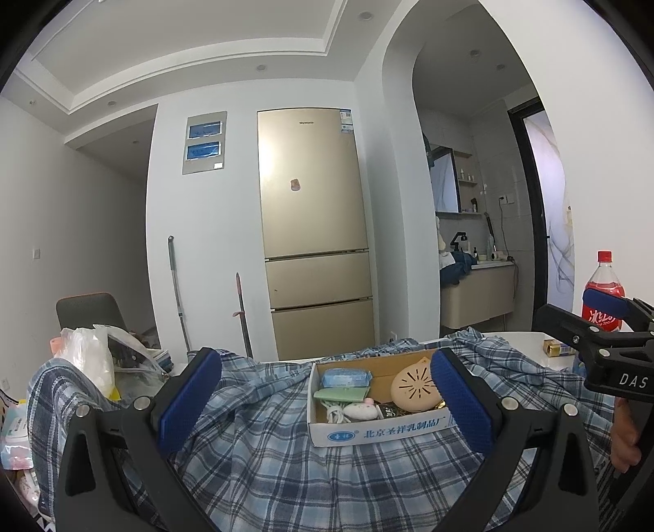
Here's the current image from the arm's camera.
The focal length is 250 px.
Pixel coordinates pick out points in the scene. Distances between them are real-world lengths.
Give me the direct distance from point x=247, y=420 to point x=294, y=411. Use a full sentence.
Point x=247, y=420 and point x=294, y=411 sit about 0.07 metres from each other.
Give me the direct distance from point x=272, y=376 to point x=198, y=204. Use a full sentence.
Point x=272, y=376 and point x=198, y=204 sit about 1.53 metres from each other.
Give me the direct distance from point x=207, y=143 to point x=396, y=111. Use a full sentence.
Point x=207, y=143 and point x=396, y=111 sit about 1.35 metres from each other.
Looking at this photo, what's the depth of point x=396, y=111? Use a full sentence.
Point x=396, y=111 is at a depth of 1.33 metres.
Can you tell me whether point x=198, y=204 or point x=247, y=420 is closer to the camera? Use a full sentence.
Weighing point x=198, y=204 against point x=247, y=420 for camera distance, the nearer is point x=247, y=420.
In this image, is point x=171, y=116 over 3 metres away from the camera? (yes/no)
No.
Seen from the camera, which is farther off, point x=294, y=411 or point x=272, y=376? Use a full sentence.
For point x=294, y=411 versus point x=272, y=376, the deeper object is point x=272, y=376.
Need depth of point x=207, y=143 from the camera. Use a full sentence.
The image puts point x=207, y=143 at a depth of 1.52 metres.
